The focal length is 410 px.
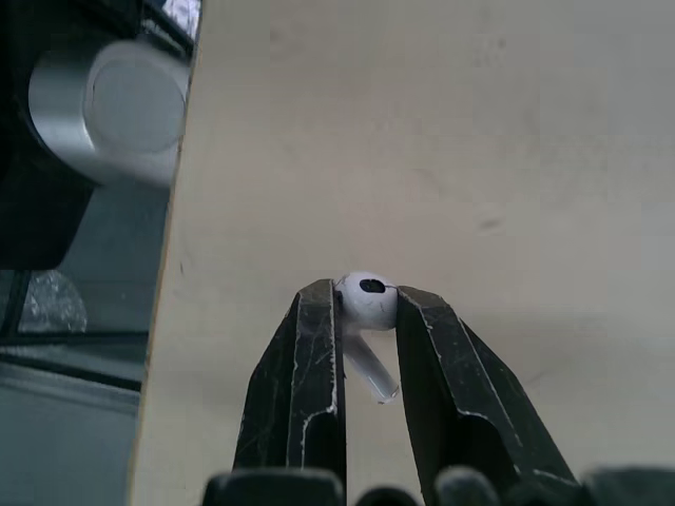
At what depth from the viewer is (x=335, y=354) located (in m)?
0.067

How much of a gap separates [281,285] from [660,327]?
3.83 inches

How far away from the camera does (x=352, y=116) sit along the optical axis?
0.367 feet

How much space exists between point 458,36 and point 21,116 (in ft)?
0.895

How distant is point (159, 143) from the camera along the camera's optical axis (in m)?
0.255

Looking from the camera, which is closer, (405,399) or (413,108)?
(405,399)

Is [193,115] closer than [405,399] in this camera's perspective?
No

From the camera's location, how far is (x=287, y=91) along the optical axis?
0.373ft

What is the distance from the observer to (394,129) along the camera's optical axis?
0.364 feet

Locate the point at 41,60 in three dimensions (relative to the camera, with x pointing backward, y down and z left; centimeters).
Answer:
(-25.0, -11.9, 18.2)

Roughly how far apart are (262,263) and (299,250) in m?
0.011

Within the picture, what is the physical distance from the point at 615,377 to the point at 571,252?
1.30 inches

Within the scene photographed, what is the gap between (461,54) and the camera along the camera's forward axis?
0.111 m

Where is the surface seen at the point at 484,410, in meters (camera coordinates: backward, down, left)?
(-0.060, 0.023, -0.021)

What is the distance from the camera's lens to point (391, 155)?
4.36 inches

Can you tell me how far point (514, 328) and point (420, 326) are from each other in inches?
1.58

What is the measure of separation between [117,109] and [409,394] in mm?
257

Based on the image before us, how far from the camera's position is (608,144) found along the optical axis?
4.21 inches

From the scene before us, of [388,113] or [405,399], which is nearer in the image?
[405,399]

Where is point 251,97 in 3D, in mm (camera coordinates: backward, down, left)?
(-114, -44, 24)

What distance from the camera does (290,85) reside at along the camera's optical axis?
114 mm
